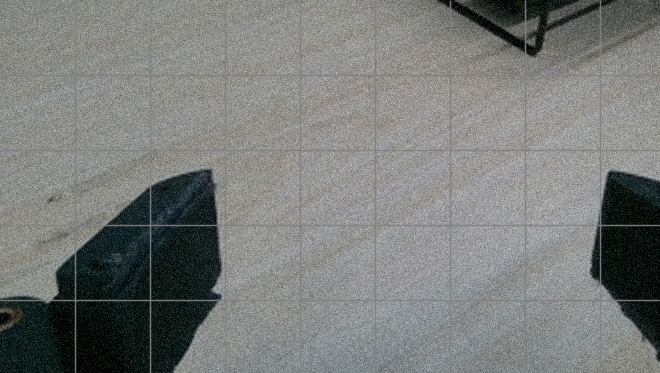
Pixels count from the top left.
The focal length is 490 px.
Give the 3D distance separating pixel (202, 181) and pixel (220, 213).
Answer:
~11.8 cm
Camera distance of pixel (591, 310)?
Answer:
~16.2 cm
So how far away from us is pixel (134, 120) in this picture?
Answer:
~26.0 cm
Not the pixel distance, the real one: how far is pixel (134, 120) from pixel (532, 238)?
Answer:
~20.2 cm
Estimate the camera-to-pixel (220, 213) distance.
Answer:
~21.1 cm
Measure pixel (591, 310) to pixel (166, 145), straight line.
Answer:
~19.7 cm
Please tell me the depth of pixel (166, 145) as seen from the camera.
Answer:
~24.4 cm
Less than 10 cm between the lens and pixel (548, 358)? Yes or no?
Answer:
No
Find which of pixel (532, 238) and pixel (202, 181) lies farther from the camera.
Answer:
Pixel (532, 238)
